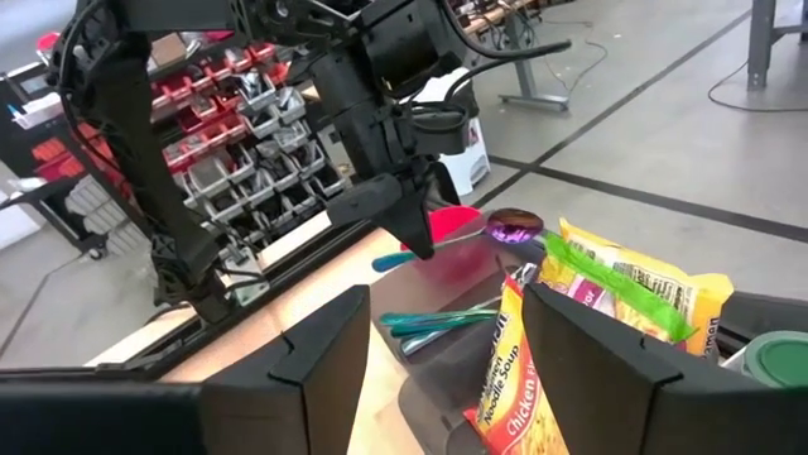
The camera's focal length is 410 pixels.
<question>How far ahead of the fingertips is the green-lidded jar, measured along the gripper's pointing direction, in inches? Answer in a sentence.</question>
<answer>Along the tool axis, the green-lidded jar sits beyond the tool tip by 3.3 inches.</answer>
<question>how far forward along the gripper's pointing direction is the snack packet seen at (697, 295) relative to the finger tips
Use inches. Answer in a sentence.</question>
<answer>The remaining forward travel before the fingers are even with the snack packet seen at (697, 295) is 4.5 inches.</answer>
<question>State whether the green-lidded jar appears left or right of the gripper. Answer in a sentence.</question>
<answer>Relative to my fingers, the green-lidded jar is on my right.</answer>
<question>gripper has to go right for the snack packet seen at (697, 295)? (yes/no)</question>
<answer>yes</answer>
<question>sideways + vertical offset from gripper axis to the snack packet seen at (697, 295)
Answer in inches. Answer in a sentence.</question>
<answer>In the gripper frame, pointing the fingers straight at the snack packet seen at (697, 295) calls for a shift of 6.4 inches right and 2.5 inches down.</answer>
